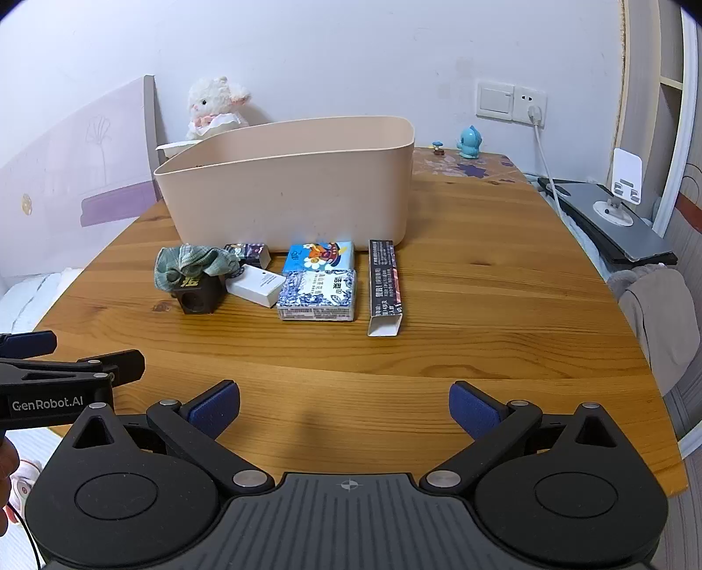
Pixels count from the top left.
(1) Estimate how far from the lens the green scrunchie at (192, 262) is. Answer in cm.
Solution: The green scrunchie at (192, 262) sits about 27.0 centimeters away.
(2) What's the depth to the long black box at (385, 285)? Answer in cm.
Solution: It's 27.4 centimeters away.
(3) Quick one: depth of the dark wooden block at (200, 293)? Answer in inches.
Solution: The camera is 11.2 inches from the dark wooden block at (200, 293).
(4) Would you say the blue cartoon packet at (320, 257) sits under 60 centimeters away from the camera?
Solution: yes
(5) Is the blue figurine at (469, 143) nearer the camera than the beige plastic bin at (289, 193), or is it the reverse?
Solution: The beige plastic bin, I think.
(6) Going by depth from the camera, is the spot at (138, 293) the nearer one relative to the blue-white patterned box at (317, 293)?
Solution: no
